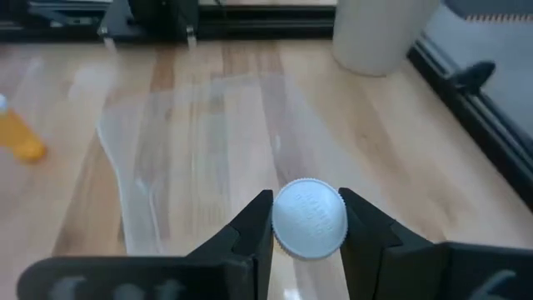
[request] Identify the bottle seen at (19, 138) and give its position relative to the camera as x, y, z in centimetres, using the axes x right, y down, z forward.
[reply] (-20.9, -1.1, 22.5)
